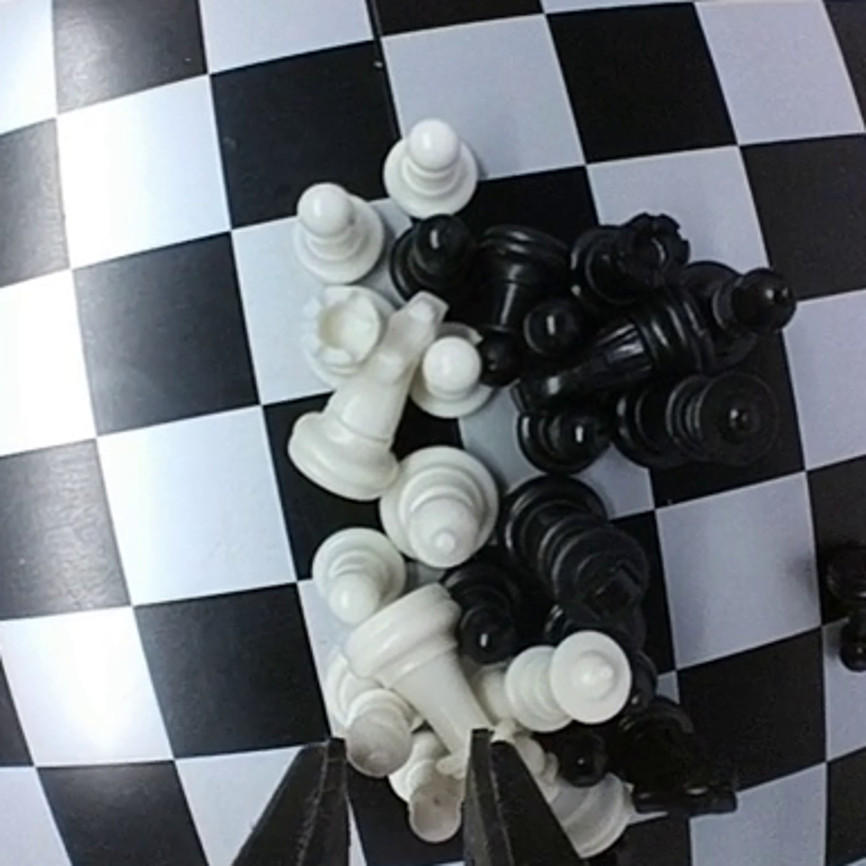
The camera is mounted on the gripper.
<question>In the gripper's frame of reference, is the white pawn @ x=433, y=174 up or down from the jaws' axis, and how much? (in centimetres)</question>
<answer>Go 7 cm up.</answer>
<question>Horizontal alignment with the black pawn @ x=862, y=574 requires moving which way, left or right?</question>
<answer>It's right for the black pawn @ x=862, y=574.</answer>
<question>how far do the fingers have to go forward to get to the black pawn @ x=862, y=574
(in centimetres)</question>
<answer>Something like 3 cm.</answer>
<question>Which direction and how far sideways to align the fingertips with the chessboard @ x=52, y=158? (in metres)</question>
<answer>It comes to 0.07 m to the left.</answer>
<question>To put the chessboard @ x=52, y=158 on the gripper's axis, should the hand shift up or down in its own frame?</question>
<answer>Move the gripper up.</answer>
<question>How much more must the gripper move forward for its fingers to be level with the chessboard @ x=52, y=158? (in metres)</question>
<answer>About 0.08 m along the axis.</answer>
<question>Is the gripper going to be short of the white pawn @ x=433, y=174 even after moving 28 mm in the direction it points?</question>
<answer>yes</answer>
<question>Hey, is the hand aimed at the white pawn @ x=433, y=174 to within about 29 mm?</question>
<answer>no</answer>
